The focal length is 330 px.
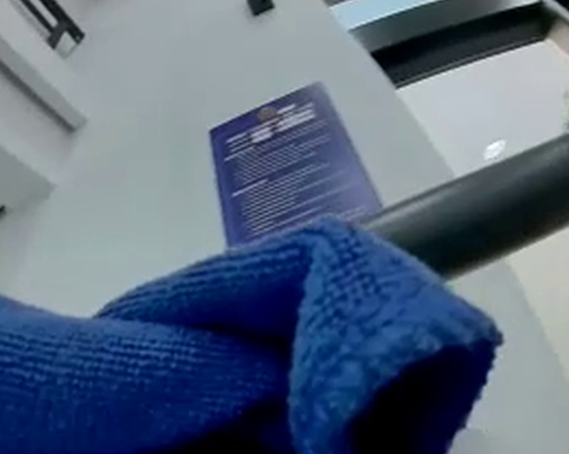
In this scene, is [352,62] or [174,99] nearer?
[352,62]

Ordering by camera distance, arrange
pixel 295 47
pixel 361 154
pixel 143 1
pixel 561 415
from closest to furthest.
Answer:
pixel 561 415
pixel 361 154
pixel 295 47
pixel 143 1

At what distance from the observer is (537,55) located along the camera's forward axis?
1051 mm

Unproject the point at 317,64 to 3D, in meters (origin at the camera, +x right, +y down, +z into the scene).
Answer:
(0.079, -0.416, 0.800)

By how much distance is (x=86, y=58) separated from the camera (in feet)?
4.878

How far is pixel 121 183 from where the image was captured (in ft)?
2.861

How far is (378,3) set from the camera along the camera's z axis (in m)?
1.611

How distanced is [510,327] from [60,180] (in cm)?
127.9

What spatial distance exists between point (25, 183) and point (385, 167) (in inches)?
43.72

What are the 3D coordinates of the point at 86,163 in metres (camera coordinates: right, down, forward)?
(-0.638, -0.208, 0.995)

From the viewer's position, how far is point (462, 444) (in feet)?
1.169

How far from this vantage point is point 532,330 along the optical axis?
0.394 m

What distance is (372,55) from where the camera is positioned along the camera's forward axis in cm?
112.1

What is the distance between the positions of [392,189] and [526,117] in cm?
82.7

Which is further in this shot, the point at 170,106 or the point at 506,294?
the point at 170,106

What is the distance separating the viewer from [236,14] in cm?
109.6

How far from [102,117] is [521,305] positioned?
1.323 m

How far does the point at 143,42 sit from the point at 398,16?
105.5 centimetres

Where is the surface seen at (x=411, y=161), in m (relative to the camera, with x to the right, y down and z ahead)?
(0.234, -0.124, 0.582)

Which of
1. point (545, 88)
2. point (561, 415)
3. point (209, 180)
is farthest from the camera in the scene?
point (545, 88)

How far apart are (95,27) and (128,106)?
1.171m

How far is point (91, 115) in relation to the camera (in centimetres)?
115.1

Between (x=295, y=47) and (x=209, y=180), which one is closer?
(x=209, y=180)
